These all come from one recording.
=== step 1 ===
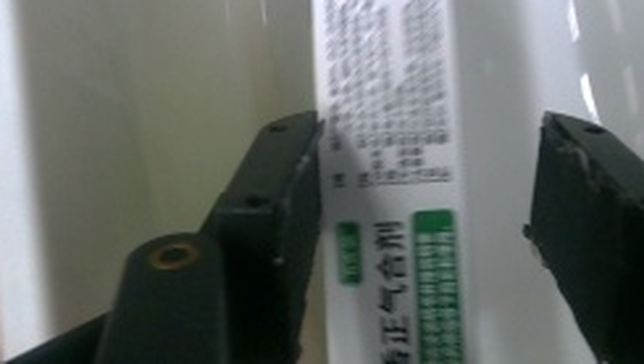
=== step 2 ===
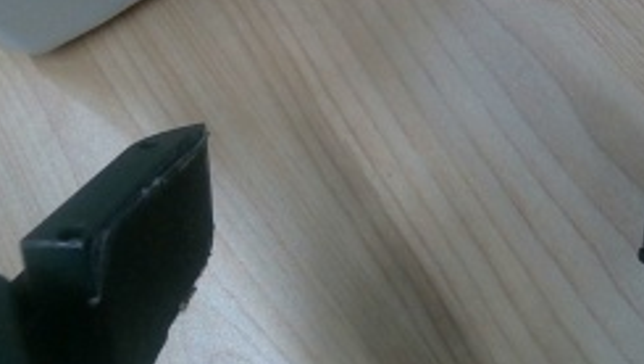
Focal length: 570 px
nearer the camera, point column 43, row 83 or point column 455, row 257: point column 455, row 257
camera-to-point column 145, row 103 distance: 17 cm
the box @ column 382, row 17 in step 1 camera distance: 8 cm
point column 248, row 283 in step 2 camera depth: 15 cm
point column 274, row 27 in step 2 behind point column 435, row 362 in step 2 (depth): 3 cm
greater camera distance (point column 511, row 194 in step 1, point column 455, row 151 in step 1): point column 511, row 194 in step 1
